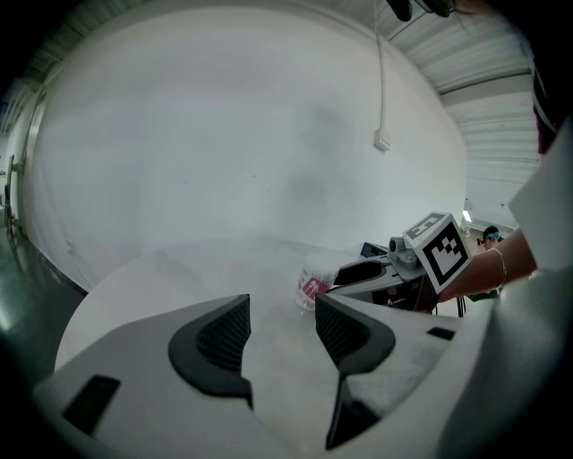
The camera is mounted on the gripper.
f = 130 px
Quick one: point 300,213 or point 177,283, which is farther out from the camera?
Out of point 177,283 and point 300,213, the one further from the camera is point 300,213.

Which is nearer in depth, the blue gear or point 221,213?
There isn't a blue gear in this view.

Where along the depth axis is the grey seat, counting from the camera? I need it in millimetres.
The camera can't see the grey seat from here.

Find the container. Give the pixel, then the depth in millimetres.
312,286, 184 millimeters

